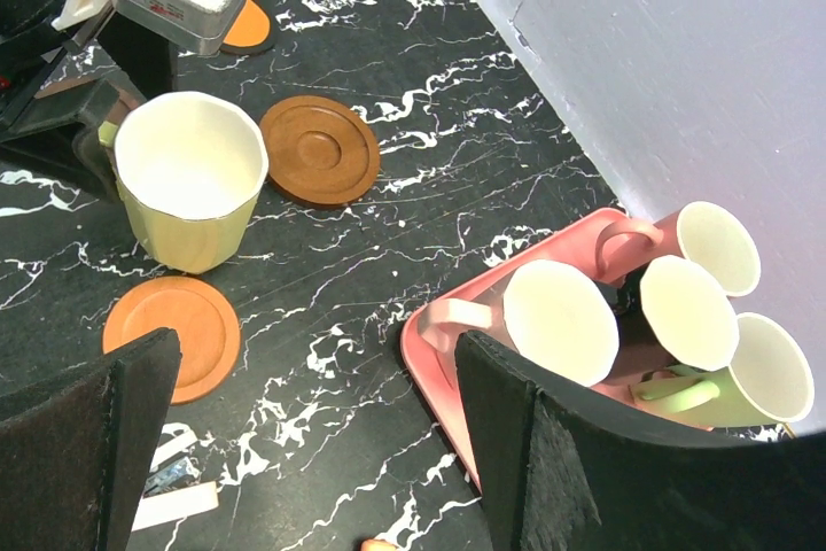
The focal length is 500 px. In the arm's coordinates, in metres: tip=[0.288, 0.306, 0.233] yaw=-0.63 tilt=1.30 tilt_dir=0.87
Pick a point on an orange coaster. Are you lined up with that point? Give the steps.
Orange coaster: pixel (179, 303)
Going straight down, the gripper lands at: (240, 431)
Error right in the picture ≈ -0.050 m
Error up in the picture ≈ 0.084 m
Picture right, in the arm's axes = (cos(yaw), sin(yaw)) = (cos(-0.63), sin(-0.63)) = (0.808, -0.589)
Picture up, in the arm's axes = (-sin(yaw), cos(yaw)) = (0.589, 0.808)
Move = error right · picture right + error up · picture up = -0.050 · (0.808, -0.589) + 0.084 · (0.589, 0.808) = (0.009, 0.097) m
Target = tip + move = (0.288, 0.306) + (0.009, 0.097) = (0.297, 0.403) m
Distance to move = √(0.009² + 0.097²) = 0.097 m
Lined up (within 0.02 m)? 0.097 ≥ 0.02, so no
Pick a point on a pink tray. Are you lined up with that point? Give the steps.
Pink tray: pixel (567, 247)
Going straight down, the gripper lands at: (240, 431)
Error right in the picture ≈ 0.296 m
Error up in the picture ≈ 0.176 m
Picture right, in the arm's axes = (cos(yaw), sin(yaw)) = (cos(-0.63), sin(-0.63)) = (0.808, -0.589)
Picture up, in the arm's axes = (-sin(yaw), cos(yaw)) = (0.589, 0.808)
Move = error right · picture right + error up · picture up = 0.296 · (0.808, -0.589) + 0.176 · (0.589, 0.808) = (0.343, -0.032) m
Target = tip + move = (0.288, 0.306) + (0.343, -0.032) = (0.631, 0.274) m
Distance to move = √(0.343² + (-0.032)²) = 0.344 m
Lined up (within 0.02 m)? 0.344 ≥ 0.02, so no
